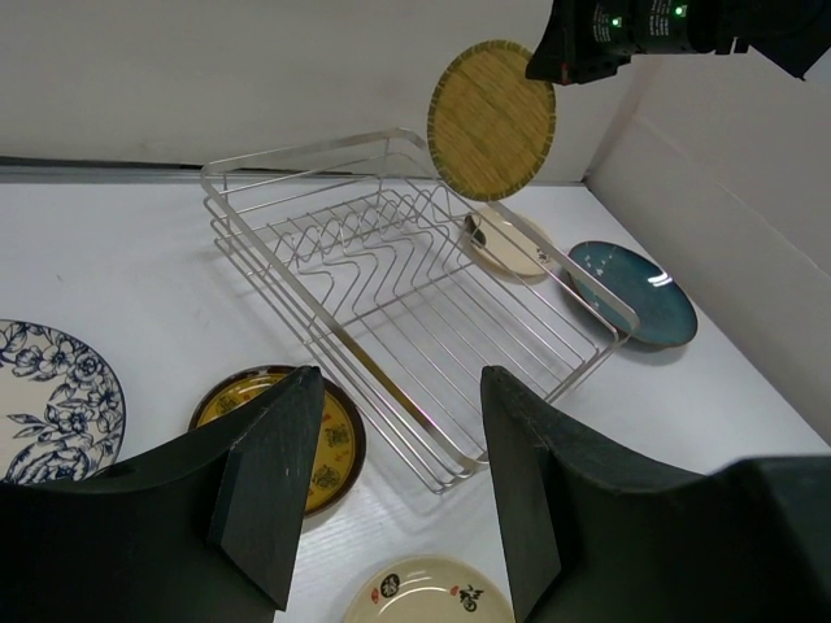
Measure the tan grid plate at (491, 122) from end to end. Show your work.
Real span: about 17.1 cm
Edge pixels: (491, 40), (491, 200)
Apparent span = 200 - 40 = 160 px
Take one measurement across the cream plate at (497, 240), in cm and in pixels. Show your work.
Real span: about 13.9 cm
Edge pixels: (466, 217), (537, 275)
Apparent span = sqrt((537 - 466)^2 + (275 - 217)^2) = 92 px
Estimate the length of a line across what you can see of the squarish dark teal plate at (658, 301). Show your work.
Real span: about 21.4 cm
Edge pixels: (570, 252), (694, 335)
Apparent span = sqrt((694 - 570)^2 + (335 - 252)^2) = 149 px
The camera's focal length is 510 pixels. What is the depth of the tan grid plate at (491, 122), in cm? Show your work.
Distance from the camera = focal length * real span / apparent span = 510 * 17.1 / 160 = 54.5 cm
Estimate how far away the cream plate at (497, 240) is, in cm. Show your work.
Distance from the camera = focal length * real span / apparent span = 510 * 13.9 / 92 = 77.1 cm
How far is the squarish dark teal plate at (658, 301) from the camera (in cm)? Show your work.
Distance from the camera = focal length * real span / apparent span = 510 * 21.4 / 149 = 73.2 cm
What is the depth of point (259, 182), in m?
0.689
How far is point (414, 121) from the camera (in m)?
0.770
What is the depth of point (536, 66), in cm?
51.1
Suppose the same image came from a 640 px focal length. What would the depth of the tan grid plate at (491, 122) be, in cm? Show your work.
Distance from the camera = focal length * real span / apparent span = 640 * 17.1 / 160 = 68.4 cm
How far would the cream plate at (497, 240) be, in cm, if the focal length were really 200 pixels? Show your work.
Distance from the camera = focal length * real span / apparent span = 200 * 13.9 / 92 = 30.2 cm
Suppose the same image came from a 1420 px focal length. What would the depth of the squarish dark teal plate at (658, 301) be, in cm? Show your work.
Distance from the camera = focal length * real span / apparent span = 1420 * 21.4 / 149 = 203.9 cm
